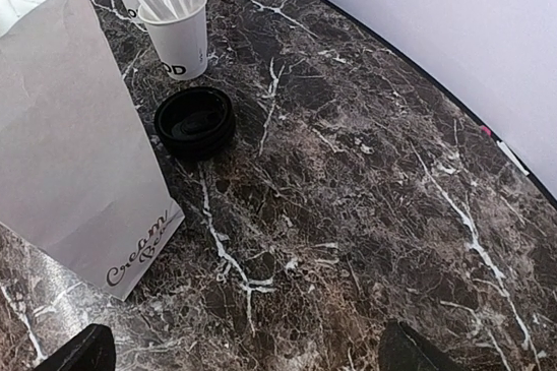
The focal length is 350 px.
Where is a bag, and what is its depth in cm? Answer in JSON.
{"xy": [39, 139], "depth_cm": 16.1}
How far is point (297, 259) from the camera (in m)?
0.332
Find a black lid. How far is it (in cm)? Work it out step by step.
Pixel: (195, 124)
Edge pixels: (158, 135), (234, 113)
Size in the image = sqrt((234 - 158)^2 + (135 - 113)^2) = 79 px
Real size: about 8.7 cm
Depth = focal length * real size / size in the image = 350 * 8.7 / 79 = 38.5 cm
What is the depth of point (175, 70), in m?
0.452
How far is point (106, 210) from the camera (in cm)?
23.6
